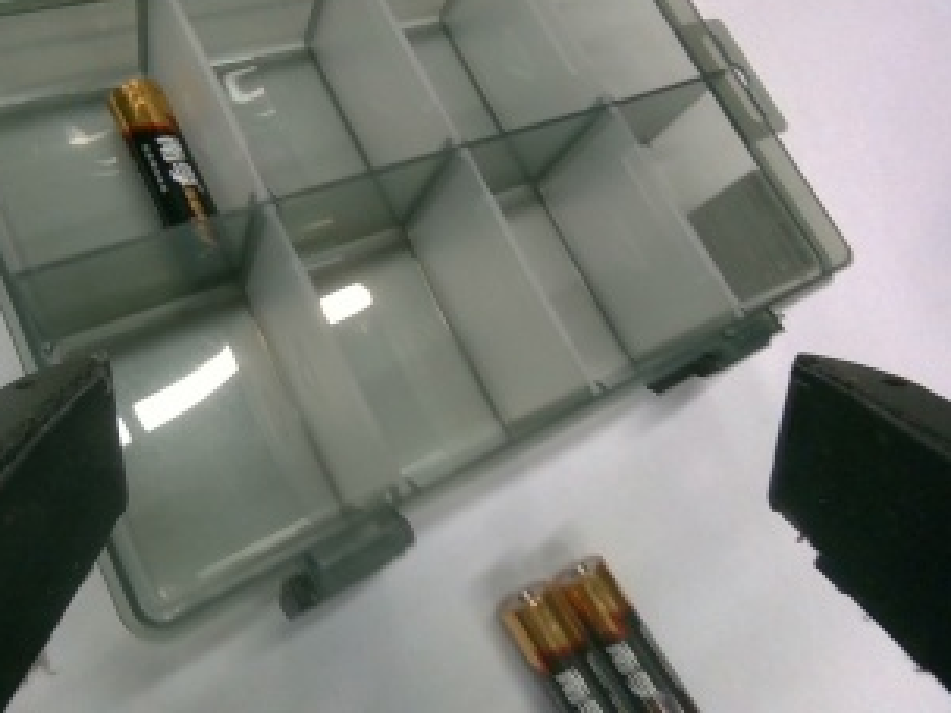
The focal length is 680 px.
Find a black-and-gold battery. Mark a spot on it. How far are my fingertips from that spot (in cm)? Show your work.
Where the fingertips would meet: at (438, 381), depth ≈ 11.4 cm
Black-and-gold battery: at (136, 102), depth ≈ 16.2 cm
Ahead = object depth - fingertip depth = 16.2 - 11.4 = 4.8 cm
Right of the fingertips ≈ -6.8 cm
Down from the fingertips ≈ -6.3 cm
Straight-line distance = √(ahead² + right² + down²) = √(4.8² + (-6.8)² + (-6.3)²) = 10.4 cm
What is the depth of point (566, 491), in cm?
18.2
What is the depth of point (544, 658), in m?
0.155
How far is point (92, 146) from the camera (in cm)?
16.9
